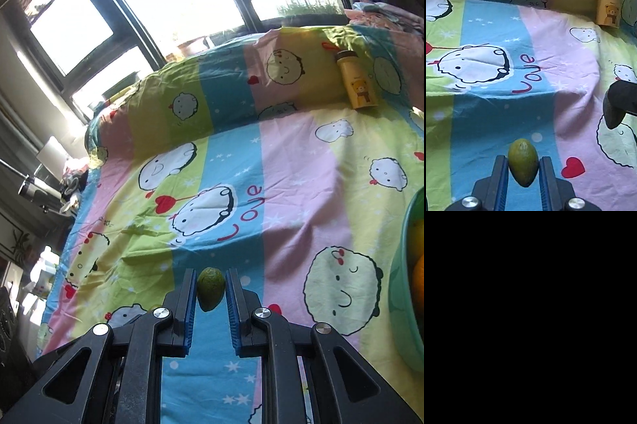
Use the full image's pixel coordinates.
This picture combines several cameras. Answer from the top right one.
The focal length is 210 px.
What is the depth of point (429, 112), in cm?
19.3
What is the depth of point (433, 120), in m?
0.192
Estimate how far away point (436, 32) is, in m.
0.297
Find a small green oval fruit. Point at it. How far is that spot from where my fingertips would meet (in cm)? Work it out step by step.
Where the fingertips would meet: pixel (526, 165), depth ≈ 13.1 cm
Small green oval fruit: pixel (523, 169), depth ≈ 11.4 cm
Forward = object depth − fingertip depth = 11.4 − 13.1 = -1.7 cm
Right of the fingertips ≈ -0.2 cm
Down from the fingertips ≈ -0.2 cm
Distance = √(forward² + right² + down²) = √((-1.7)² + (-0.2)² + (-0.2)²) = 1.7 cm
